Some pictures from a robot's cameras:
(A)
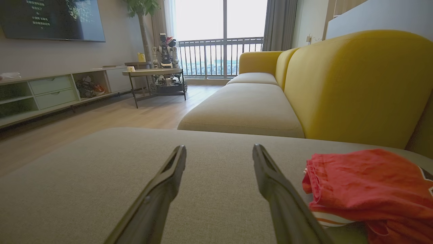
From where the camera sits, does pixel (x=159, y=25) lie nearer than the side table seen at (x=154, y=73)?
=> No
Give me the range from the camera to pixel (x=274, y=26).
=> 10 ft
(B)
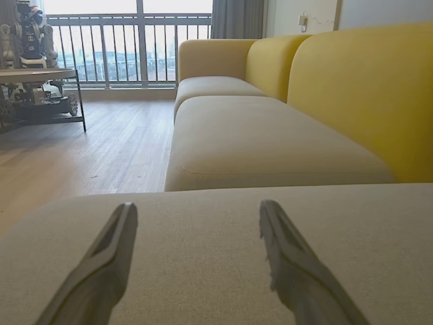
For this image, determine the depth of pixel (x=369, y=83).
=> 3 ft
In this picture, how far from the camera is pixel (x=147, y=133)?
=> 8 ft
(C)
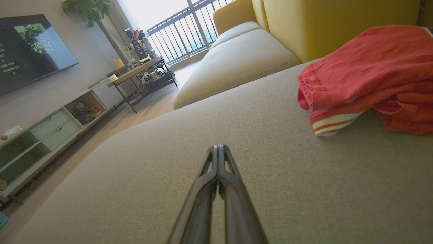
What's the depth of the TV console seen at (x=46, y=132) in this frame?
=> 6 ft
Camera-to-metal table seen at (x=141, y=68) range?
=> 7 ft
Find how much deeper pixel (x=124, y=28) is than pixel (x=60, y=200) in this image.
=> 10 ft
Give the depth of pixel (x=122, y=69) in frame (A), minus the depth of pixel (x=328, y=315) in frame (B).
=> 8 ft
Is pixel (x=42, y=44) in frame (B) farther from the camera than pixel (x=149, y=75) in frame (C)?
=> No
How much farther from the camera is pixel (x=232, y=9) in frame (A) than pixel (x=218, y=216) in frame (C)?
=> 11 ft
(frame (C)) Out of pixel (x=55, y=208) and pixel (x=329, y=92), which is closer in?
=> Pixel (x=329, y=92)
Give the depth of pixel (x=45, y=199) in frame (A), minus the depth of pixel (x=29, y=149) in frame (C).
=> -4 ft
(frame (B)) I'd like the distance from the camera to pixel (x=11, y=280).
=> 1 ft
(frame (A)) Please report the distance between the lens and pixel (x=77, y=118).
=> 6 ft
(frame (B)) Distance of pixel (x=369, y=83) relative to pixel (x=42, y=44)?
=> 9 ft
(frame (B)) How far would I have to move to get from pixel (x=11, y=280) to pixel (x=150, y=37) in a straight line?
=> 13 ft
